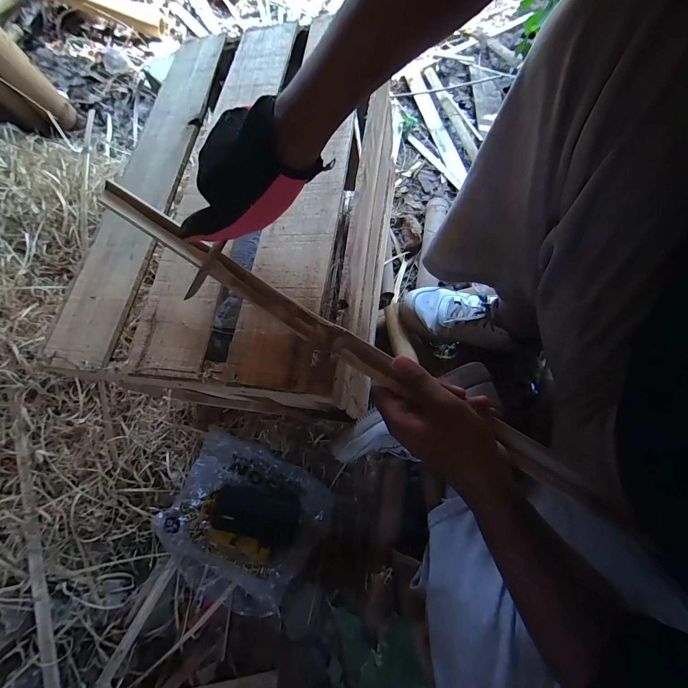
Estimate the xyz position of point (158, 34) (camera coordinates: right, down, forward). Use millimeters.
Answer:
(-663, -1105, 1140)

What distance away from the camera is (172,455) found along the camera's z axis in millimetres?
675

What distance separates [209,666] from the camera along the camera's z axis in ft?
1.866

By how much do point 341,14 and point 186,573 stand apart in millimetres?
802

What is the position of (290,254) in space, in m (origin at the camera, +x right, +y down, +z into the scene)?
(-0.062, -0.104, 0.369)

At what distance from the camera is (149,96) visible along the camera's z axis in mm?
1066

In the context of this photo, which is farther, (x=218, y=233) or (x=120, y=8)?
(x=120, y=8)

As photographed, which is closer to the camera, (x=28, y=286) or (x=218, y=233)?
(x=218, y=233)

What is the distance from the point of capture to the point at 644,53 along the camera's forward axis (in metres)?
0.190

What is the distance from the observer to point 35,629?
584 millimetres

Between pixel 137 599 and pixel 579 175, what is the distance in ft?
2.990

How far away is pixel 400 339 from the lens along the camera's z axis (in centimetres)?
62.1

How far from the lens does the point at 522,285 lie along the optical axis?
42.1 centimetres

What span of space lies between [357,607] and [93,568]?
51.7 cm

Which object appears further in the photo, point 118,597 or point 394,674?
point 118,597

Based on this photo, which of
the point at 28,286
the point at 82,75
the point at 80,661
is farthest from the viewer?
the point at 82,75

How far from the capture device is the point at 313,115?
26.9 centimetres

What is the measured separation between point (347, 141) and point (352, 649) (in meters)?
0.759

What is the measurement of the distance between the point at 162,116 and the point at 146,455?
2.078 ft

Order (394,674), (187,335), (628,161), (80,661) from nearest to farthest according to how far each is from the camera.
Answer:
(628,161) → (187,335) → (394,674) → (80,661)

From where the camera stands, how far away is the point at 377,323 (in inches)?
27.21

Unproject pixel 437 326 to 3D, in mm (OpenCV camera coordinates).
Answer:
(176, -34, 601)

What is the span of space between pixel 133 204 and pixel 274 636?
2.379ft
